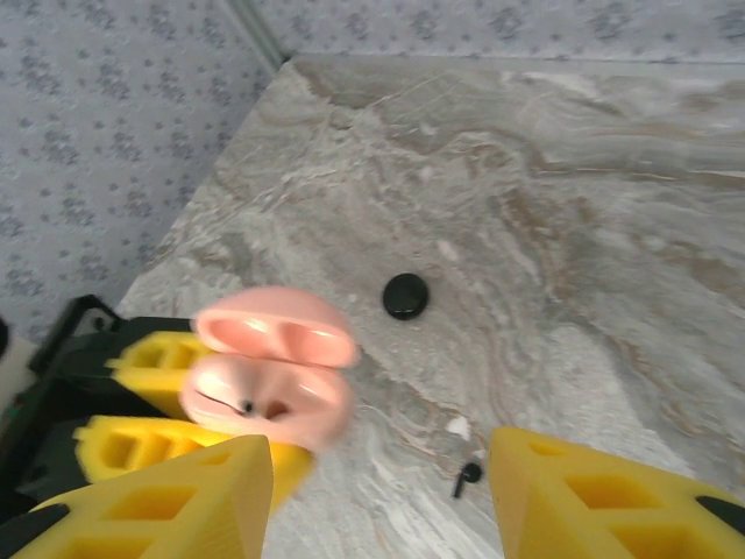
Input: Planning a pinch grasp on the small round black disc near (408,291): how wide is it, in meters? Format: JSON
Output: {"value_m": 0.046}
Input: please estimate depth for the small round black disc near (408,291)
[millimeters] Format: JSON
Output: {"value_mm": 449}
